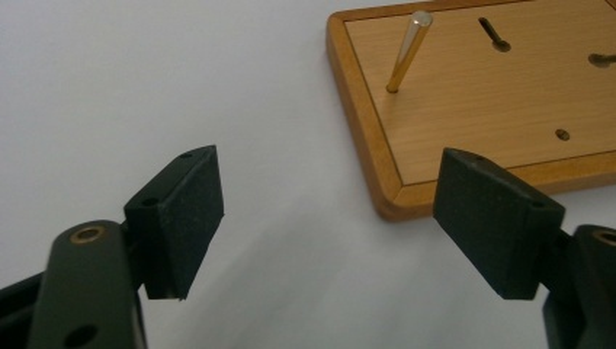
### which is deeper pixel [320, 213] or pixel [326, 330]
Pixel [320, 213]

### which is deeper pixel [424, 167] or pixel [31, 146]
Pixel [31, 146]

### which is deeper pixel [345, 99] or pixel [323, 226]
Pixel [345, 99]

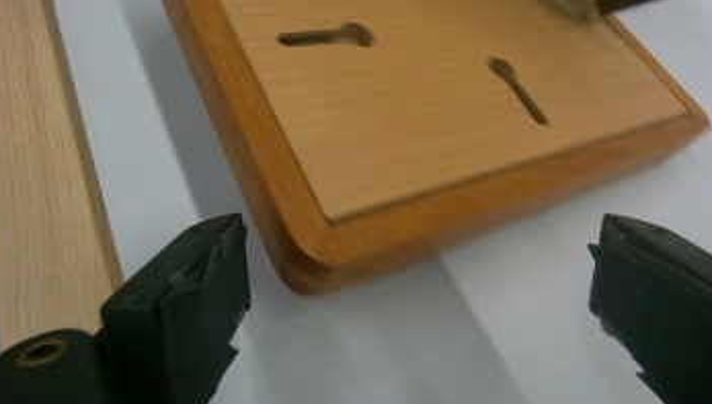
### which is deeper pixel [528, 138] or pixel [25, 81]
Pixel [25, 81]

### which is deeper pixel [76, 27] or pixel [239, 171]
Pixel [76, 27]

